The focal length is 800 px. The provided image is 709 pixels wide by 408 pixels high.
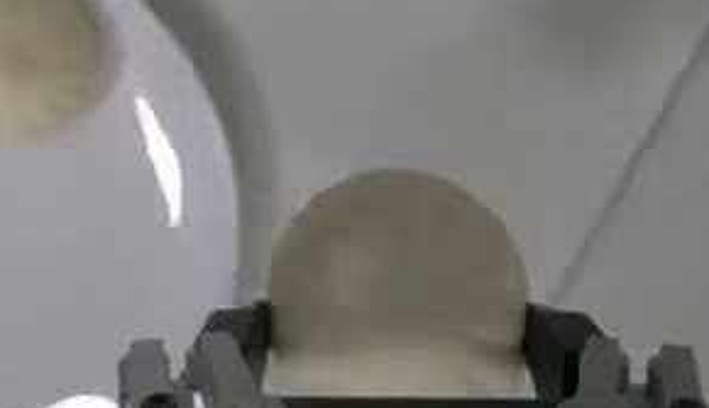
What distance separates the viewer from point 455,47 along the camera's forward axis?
0.454m

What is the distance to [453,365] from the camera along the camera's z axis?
22.7 centimetres

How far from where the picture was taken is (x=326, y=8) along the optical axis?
1.413 ft

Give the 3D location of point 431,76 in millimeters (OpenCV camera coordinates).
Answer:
(44, -73, 454)

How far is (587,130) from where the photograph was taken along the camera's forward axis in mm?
485

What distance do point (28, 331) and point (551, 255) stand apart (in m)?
0.302

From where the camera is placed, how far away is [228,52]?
0.423 m

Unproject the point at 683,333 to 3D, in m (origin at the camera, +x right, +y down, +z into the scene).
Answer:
(0.216, 0.084, 0.532)

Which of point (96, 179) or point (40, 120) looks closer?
point (40, 120)

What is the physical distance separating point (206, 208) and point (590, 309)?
251 mm

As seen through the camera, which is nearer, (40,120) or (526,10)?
(40,120)

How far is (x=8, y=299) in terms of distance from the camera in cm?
42.1

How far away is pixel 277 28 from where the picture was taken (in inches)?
16.80

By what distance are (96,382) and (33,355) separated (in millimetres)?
36

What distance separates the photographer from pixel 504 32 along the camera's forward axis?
45.9 cm

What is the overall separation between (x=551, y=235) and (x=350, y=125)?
14.5cm

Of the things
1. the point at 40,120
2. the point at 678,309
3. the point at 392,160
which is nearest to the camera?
the point at 40,120

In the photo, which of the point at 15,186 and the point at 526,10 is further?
the point at 526,10

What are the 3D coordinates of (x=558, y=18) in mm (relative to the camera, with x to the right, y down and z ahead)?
(121, -110, 466)

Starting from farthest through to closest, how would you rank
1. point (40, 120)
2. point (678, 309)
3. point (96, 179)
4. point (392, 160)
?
point (678, 309) → point (392, 160) → point (96, 179) → point (40, 120)

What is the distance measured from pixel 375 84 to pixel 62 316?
8.23 inches

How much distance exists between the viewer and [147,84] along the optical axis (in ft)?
1.316

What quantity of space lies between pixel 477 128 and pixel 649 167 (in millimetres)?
119
